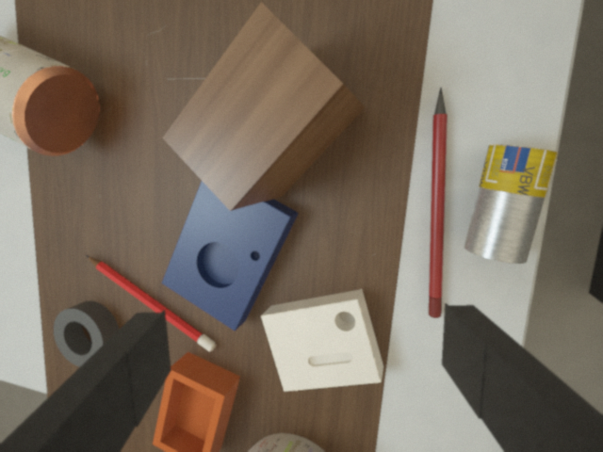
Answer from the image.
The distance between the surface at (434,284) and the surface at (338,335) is 7.1cm.
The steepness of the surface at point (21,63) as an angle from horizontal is 51 deg.
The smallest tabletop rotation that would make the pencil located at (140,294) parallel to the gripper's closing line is 30 deg.
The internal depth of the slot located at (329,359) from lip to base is 0.4cm.
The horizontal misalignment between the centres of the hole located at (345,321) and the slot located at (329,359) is 3.1cm.
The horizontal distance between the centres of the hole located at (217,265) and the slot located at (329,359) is 10.4cm.
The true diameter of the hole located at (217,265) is 3.5cm.
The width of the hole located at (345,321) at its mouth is 1.4cm.
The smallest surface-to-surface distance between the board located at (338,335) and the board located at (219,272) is 1.3cm.
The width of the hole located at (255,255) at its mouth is 0.7cm.
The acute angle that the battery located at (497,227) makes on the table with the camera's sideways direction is 82 deg.
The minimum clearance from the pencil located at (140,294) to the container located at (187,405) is 1.4cm.
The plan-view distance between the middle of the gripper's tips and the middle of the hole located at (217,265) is 10.2cm.
